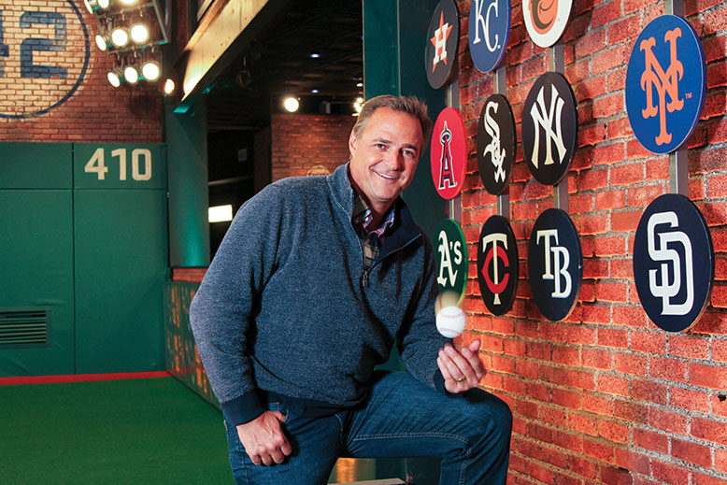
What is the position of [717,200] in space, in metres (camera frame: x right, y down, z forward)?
(1.04, -0.12, 2.14)

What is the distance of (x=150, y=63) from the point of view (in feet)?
30.5

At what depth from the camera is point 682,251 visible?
2.17 meters

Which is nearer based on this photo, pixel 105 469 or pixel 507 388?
pixel 507 388

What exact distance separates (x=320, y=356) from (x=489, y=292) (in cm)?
141

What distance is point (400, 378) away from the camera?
7.59 feet

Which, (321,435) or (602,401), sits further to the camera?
(602,401)

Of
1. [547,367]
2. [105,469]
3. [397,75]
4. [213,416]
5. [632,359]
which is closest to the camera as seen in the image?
[632,359]

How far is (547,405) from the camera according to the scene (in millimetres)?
3014

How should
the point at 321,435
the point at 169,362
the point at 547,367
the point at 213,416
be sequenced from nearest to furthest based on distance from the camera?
the point at 321,435, the point at 547,367, the point at 213,416, the point at 169,362

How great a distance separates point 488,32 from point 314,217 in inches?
61.5

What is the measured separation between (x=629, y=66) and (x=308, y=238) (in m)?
1.22

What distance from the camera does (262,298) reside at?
2.09m

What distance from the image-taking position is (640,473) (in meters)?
2.46

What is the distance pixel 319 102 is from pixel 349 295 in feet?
36.7

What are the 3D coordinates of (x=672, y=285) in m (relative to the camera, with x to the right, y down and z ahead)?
(0.94, 0.13, 2.21)

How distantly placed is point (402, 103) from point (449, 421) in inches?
38.0

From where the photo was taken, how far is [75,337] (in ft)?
29.8

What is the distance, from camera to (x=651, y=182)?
7.88 ft

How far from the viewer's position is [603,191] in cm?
264

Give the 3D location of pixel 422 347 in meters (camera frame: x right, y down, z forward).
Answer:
(0.19, 0.34, 2.35)

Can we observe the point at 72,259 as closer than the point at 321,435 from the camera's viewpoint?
No

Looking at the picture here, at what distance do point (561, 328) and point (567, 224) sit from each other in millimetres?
439
